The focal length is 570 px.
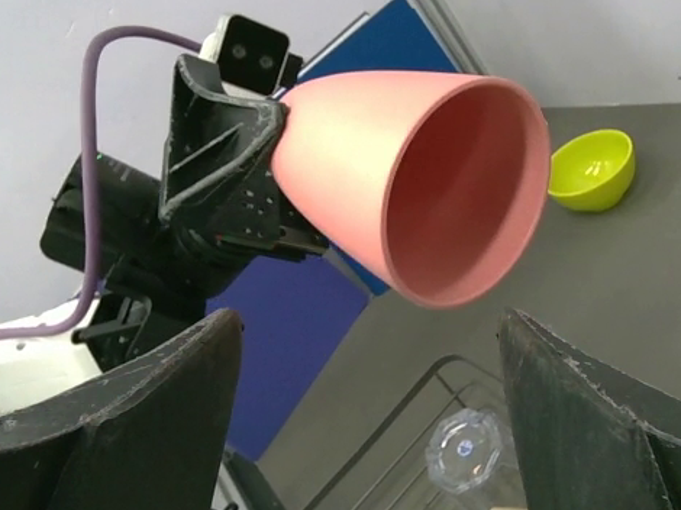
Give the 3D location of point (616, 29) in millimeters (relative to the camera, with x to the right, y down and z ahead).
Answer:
(349, -285, 684)

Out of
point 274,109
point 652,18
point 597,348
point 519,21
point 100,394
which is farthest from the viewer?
point 519,21

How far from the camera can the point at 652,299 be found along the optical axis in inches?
21.03

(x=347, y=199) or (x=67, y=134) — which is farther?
(x=67, y=134)

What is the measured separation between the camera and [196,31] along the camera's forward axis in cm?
76.9

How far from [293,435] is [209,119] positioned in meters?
0.571

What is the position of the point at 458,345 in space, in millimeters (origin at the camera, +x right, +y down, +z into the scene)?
(141, 108, 671)

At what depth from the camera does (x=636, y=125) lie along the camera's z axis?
72.6 cm

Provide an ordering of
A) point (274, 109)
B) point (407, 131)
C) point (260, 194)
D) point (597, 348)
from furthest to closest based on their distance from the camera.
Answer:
point (597, 348) → point (260, 194) → point (274, 109) → point (407, 131)

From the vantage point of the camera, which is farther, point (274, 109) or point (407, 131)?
point (274, 109)

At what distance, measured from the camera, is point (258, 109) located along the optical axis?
232mm

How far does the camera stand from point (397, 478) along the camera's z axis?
1.951ft

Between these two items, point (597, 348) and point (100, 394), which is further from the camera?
point (597, 348)

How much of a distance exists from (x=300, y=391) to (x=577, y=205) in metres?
0.448

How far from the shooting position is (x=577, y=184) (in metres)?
0.688

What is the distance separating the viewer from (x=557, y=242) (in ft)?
2.217

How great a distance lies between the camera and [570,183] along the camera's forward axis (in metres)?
0.690

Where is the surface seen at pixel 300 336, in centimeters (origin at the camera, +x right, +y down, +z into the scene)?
(-5.5, 11.6, 81.7)

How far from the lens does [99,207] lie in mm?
337

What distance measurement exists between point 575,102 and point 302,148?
2.512 ft

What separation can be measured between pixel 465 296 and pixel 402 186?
0.062 metres

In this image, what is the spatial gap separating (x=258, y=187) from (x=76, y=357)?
18.7 cm

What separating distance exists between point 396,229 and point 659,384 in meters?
0.374
